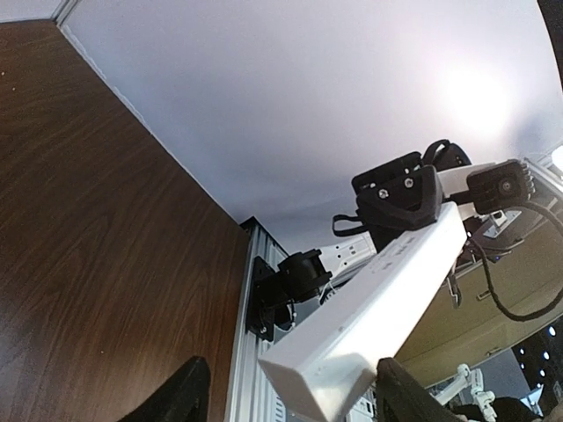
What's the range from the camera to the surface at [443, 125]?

From where the picture was taken, the surface at [443, 125] is about 0.606 m away.

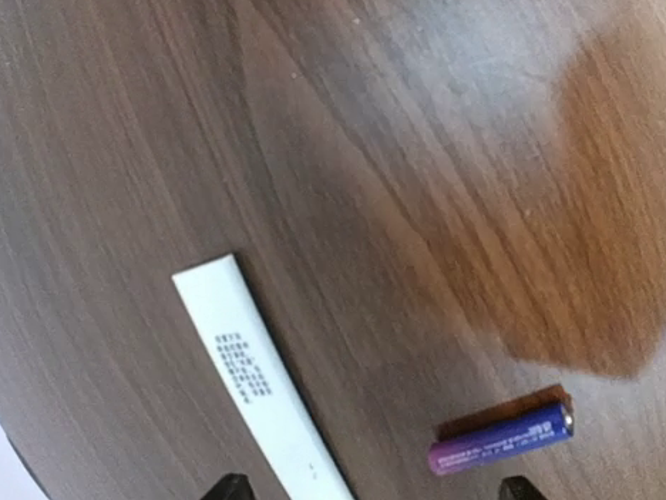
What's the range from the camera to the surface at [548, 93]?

From where the picture was taken, the surface at [548, 93] is about 0.094 m away.

